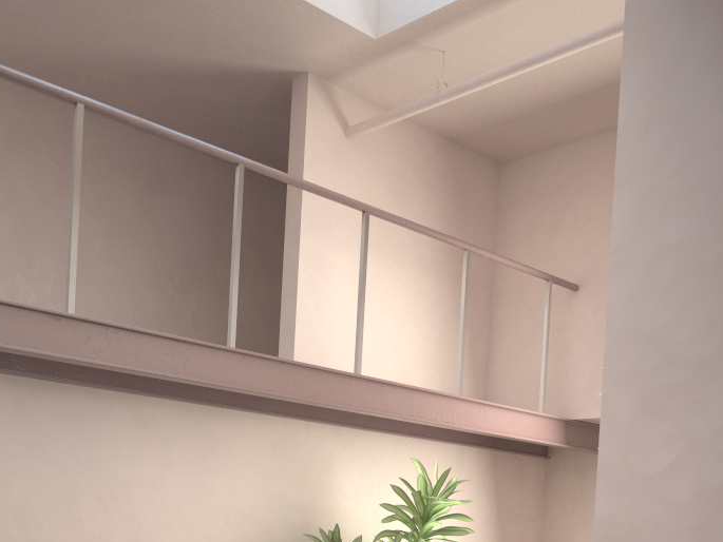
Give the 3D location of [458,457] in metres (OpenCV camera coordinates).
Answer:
(0.72, 1.34, 7.06)

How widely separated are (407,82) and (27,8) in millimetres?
2303

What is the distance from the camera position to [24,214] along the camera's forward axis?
7101mm

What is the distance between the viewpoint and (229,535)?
18.3 feet

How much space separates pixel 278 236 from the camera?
859 cm

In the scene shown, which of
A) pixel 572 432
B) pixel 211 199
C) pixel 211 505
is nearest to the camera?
pixel 211 505

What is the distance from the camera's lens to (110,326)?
4552mm

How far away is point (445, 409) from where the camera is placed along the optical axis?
6.00m

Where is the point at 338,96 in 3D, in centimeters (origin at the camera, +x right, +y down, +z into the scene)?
(-15, -109, 691)

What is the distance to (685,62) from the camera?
4.71 ft

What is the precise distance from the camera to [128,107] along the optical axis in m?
7.47

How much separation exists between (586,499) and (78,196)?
4607 millimetres

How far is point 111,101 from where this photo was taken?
7.41m

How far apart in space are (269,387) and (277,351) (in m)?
3.27

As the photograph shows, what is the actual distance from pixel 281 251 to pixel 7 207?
2341 millimetres

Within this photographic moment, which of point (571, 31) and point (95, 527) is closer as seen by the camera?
point (95, 527)

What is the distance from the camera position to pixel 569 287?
23.1ft

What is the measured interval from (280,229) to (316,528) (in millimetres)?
3255

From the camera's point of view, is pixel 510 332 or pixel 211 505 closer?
pixel 211 505

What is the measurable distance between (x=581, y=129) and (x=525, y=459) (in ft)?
8.03

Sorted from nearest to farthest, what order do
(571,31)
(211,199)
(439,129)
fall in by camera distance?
(571,31) → (439,129) → (211,199)

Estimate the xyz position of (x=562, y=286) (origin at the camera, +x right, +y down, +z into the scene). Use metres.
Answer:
(1.42, 0.10, 7.02)

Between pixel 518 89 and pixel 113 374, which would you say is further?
pixel 518 89
